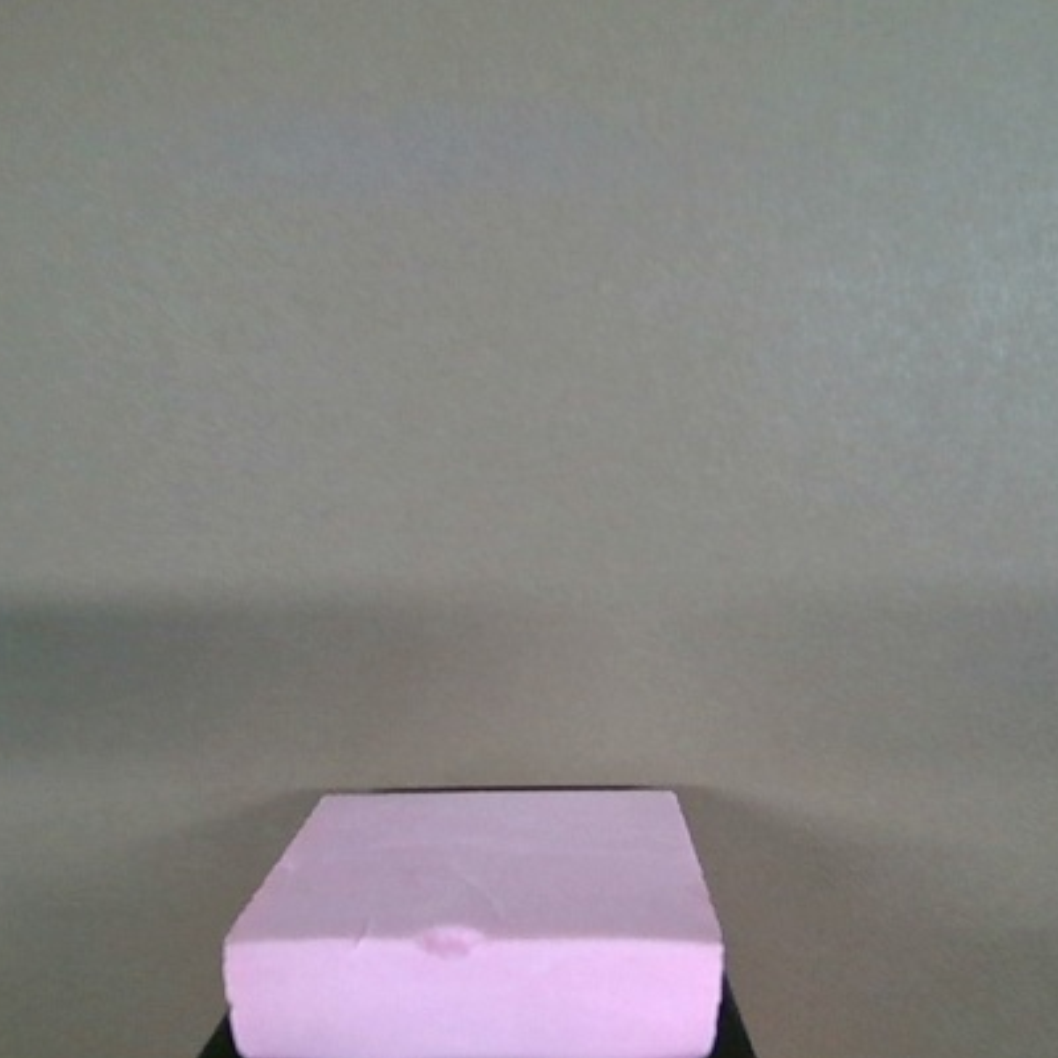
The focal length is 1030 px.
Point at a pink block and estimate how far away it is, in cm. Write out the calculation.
Location: (477, 974)
Edges: (234, 1028), (712, 1028)
Size in the image = 712 - 234 = 478 px
True size ≈ 5.8 cm
Distance from the camera = focal length * true size / size in the image = 1030 * 5.8 / 478 = 12.5 cm
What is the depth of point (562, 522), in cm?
18.4
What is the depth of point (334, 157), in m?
0.177
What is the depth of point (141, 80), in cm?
17.6
